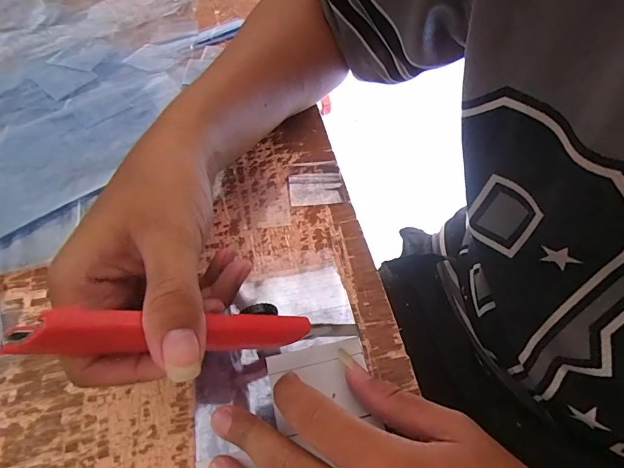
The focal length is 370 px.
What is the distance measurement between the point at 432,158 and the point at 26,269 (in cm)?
54.6

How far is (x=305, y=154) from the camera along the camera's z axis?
1.093 ft

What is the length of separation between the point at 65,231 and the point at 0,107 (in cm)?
16.1

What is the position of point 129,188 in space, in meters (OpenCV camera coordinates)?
(-0.092, -0.023, 0.186)

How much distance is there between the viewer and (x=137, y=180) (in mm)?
189

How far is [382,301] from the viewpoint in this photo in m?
0.26

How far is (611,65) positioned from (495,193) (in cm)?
11.0

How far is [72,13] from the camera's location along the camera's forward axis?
1.463 ft

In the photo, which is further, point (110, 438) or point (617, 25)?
point (110, 438)

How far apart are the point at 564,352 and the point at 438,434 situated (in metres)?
0.14

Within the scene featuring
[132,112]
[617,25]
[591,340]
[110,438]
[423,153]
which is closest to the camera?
[617,25]

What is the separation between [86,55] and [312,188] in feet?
0.93

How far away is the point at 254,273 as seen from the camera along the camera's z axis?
26.7 centimetres

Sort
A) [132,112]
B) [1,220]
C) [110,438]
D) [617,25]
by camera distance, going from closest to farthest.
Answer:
[617,25]
[110,438]
[1,220]
[132,112]

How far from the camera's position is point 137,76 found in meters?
0.37

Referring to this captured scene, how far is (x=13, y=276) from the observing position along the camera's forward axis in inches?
10.37

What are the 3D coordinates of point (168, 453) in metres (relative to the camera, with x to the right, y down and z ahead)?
(-0.080, 0.122, 0.205)

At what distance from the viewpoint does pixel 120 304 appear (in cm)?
18.2

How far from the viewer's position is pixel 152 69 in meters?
0.38

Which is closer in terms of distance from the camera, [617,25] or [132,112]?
[617,25]

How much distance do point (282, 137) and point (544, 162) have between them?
21.2cm

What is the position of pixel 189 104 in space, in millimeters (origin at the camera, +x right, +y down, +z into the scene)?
(-76, -80, 228)

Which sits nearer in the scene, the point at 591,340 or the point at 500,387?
the point at 591,340
